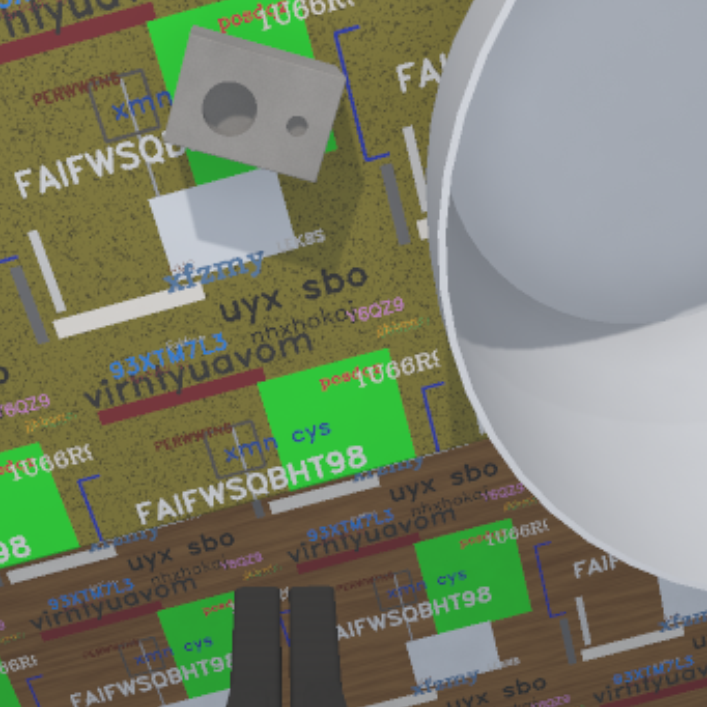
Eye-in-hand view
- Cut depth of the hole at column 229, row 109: 13 mm
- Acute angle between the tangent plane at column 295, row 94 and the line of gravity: 90°
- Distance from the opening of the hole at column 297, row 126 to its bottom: 4 mm
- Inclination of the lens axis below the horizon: 66°
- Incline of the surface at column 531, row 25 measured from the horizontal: 0°
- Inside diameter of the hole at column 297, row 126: 8 mm
